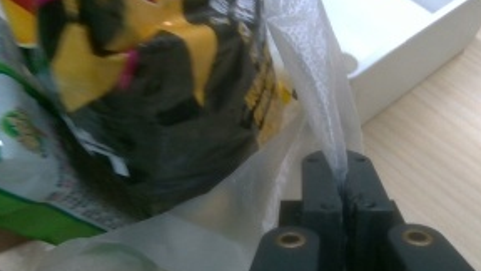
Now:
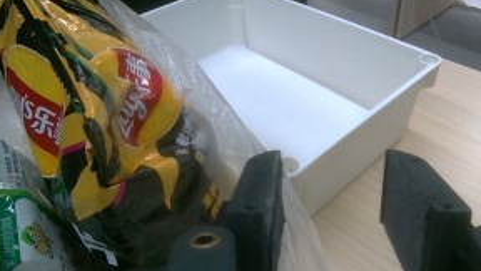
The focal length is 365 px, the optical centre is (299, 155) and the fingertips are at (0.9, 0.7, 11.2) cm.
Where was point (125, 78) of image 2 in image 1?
out of view
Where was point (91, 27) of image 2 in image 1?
out of view
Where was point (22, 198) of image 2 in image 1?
out of view
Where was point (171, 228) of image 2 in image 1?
[202, 132]
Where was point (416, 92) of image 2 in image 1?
out of view
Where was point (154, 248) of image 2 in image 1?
[178, 157]
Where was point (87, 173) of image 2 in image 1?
[73, 32]
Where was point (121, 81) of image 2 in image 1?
out of view
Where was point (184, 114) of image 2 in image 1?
out of view
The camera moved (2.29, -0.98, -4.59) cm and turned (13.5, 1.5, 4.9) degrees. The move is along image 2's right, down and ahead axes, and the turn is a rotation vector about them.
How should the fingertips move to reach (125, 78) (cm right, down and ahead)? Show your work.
Match in image 1: out of view, so can't triangulate
Depth by eye ≈ 13.8 cm
Right of the camera = (x − centre x) × depth ÷ focal length = (125 − 299) × 13.8 ÷ 365 = -6.6 cm
Down from the camera = (y − centre y) × depth ÷ focal length = (78 − 155) × 13.8 ÷ 365 = -2.9 cm
Offset = (right, down, depth) − fingertips = (-6.6, -2.9, 13.8) − (0.9, 0.7, 11.2) = (-7.5, -3.6, 2.6) cm
Would the fingertips close on that exact spot? no
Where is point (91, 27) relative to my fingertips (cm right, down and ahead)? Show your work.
Match in image 1: out of view, so can't triangulate
Depth by eye ≈ 14.4 cm
Right of the camera = (x − centre x) × depth ÷ focal length = (91 − 299) × 14.4 ÷ 365 = -8.2 cm
Down from the camera = (y − centre y) × depth ÷ focal length = (27 − 155) × 14.4 ÷ 365 = -5.0 cm
Offset = (right, down, depth) − fingertips = (-8.2, -5.0, 14.4) − (0.9, 0.7, 11.2) = (-9.1, -5.7, 3.2) cm
Would the fingertips close on that exact spot? no
